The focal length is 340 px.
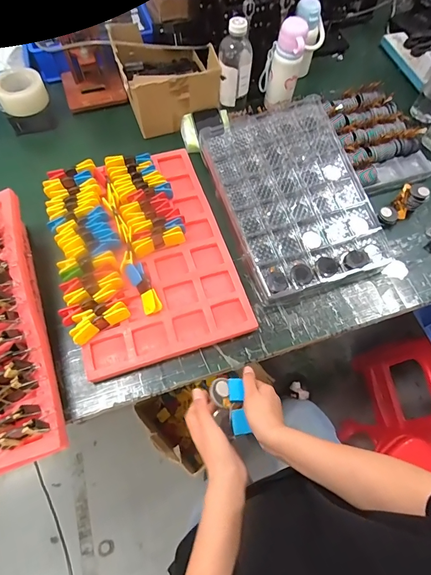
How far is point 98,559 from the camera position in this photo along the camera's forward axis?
1.133 m

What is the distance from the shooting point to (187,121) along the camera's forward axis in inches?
35.08

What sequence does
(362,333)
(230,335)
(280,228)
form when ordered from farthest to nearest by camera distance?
1. (362,333)
2. (280,228)
3. (230,335)

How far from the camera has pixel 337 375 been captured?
1408 mm

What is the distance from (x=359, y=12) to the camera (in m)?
1.183

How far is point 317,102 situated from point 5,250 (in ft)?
2.506

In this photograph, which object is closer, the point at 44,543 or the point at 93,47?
the point at 93,47

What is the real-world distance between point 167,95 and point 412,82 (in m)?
0.776

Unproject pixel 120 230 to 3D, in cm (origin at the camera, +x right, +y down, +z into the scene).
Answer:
(-20.0, -12.0, 72.0)

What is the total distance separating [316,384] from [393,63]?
1168mm

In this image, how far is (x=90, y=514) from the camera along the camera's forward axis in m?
1.182

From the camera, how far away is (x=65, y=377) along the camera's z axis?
2.125ft

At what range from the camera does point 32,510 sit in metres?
1.201

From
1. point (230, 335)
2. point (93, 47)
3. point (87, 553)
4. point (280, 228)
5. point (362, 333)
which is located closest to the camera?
point (230, 335)

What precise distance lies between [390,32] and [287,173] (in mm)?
828

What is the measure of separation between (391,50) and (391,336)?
106.3 cm

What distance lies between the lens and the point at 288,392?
1.309m

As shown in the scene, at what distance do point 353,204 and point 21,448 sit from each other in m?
0.792

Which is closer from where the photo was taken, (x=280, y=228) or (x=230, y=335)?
(x=230, y=335)

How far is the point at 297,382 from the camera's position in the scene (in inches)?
51.84

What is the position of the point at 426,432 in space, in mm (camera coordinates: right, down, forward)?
(625, 428, 1011)

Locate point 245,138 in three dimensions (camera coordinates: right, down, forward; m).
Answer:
(0.072, -0.353, 0.811)
